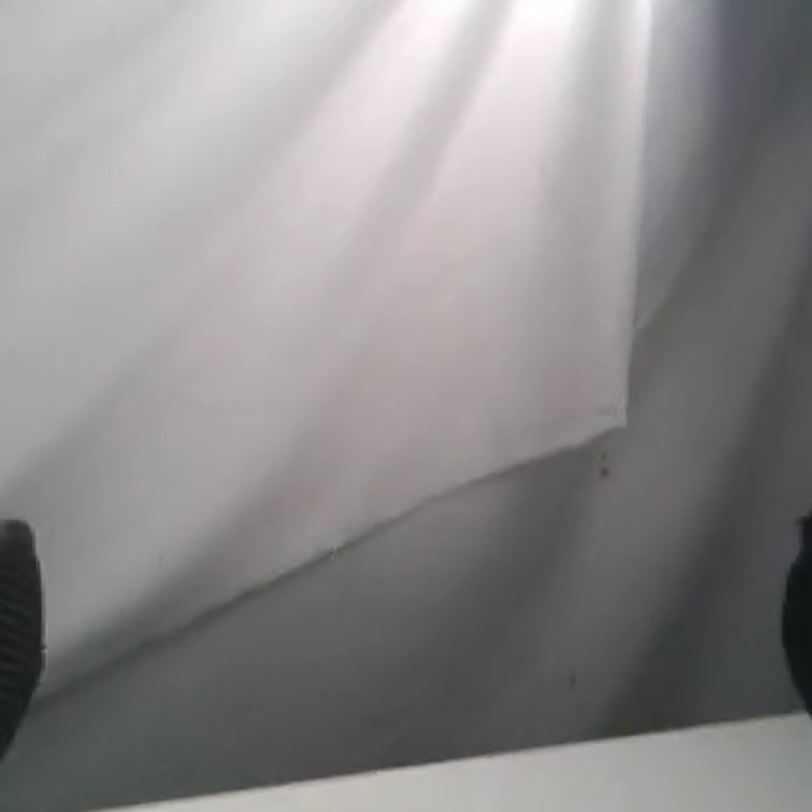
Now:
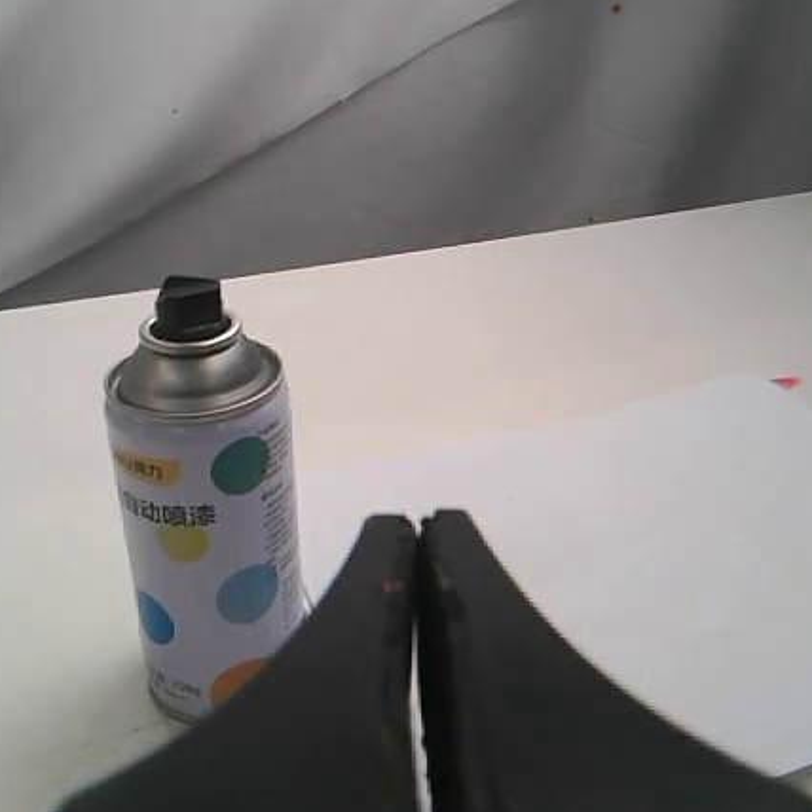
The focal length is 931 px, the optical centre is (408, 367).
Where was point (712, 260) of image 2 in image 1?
out of view
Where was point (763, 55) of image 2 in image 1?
[745, 526]
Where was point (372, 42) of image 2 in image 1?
[366, 500]
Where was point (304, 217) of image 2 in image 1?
[274, 666]
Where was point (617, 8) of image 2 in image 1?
[605, 473]
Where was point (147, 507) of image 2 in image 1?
out of view
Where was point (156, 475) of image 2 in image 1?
out of view
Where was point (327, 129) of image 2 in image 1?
[310, 580]
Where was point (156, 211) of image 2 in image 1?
[118, 660]
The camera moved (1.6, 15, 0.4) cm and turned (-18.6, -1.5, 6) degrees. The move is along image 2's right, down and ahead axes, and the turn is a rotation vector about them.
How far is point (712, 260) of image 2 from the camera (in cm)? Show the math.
In image 1: out of view, so can't triangulate
Depth by eye ≈ 73.1 cm
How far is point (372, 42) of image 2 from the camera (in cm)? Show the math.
In image 1: (366, 500)
Lens distortion: small
With the camera's turn undone = (366, 500) rotated by (18.6, 1.5, -6) degrees = (389, 198)
Disparity in y = 198 − 42 = 156 px
Pixels from centre = 198 − 367 = -169 px
Depth = (focal length × move down − pixels from centre × move ahead) ÷ disparity = (931 × 15 − (-169) × 0.4) ÷ 156 = (13965 − (-67.6)) ÷ 156 = 14032.6 ÷ 156 = 90.0 cm
